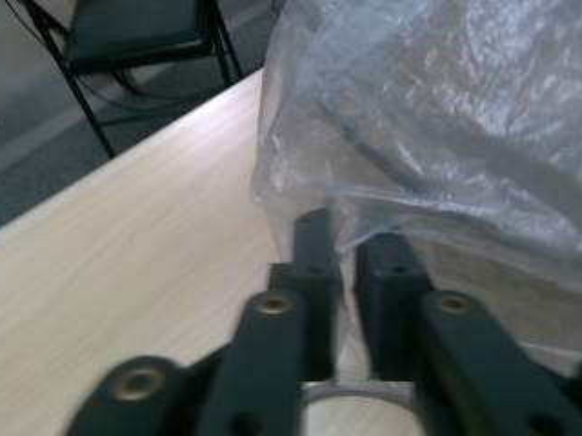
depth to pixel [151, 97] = 153.6 cm
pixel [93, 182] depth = 44.8 cm
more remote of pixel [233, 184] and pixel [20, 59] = pixel [20, 59]
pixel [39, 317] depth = 36.6 cm
